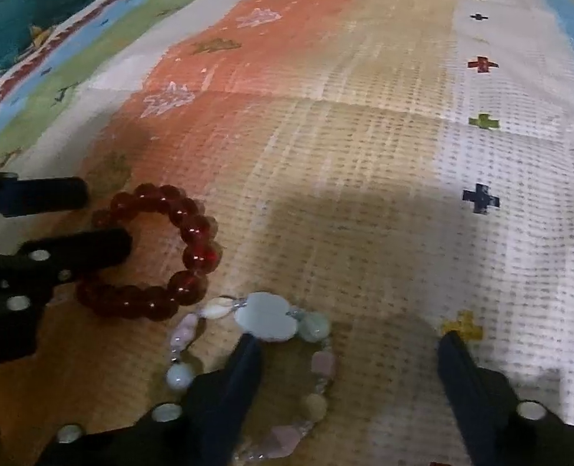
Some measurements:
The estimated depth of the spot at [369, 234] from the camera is 136 millimeters.
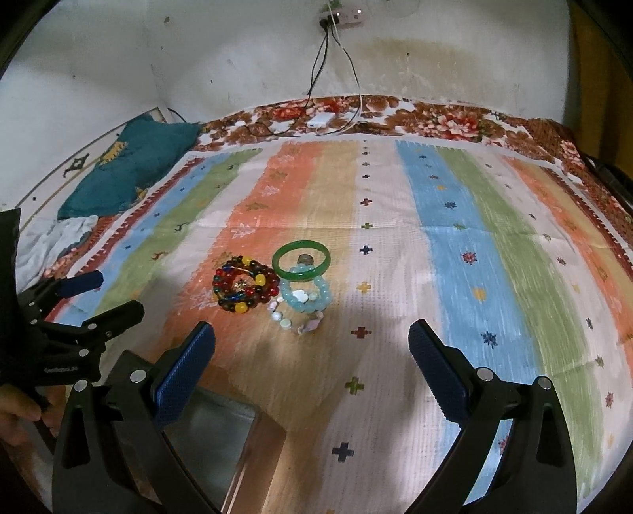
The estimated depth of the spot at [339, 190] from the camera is 428 millimeters.
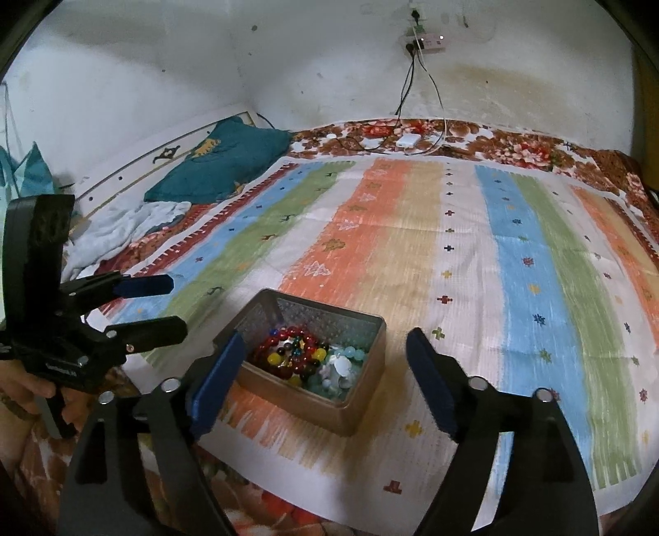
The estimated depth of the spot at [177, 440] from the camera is 48 millimeters.
